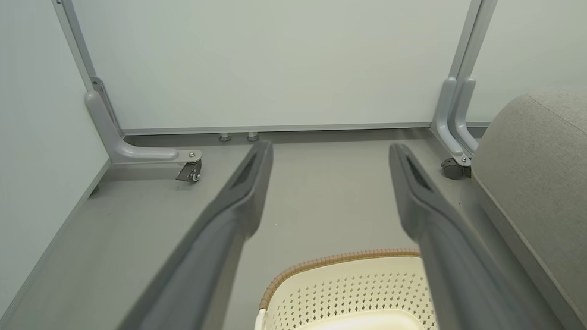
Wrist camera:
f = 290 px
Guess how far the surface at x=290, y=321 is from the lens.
48.3 cm
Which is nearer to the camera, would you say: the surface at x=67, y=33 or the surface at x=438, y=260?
The surface at x=438, y=260
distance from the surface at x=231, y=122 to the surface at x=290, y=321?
54.3 cm
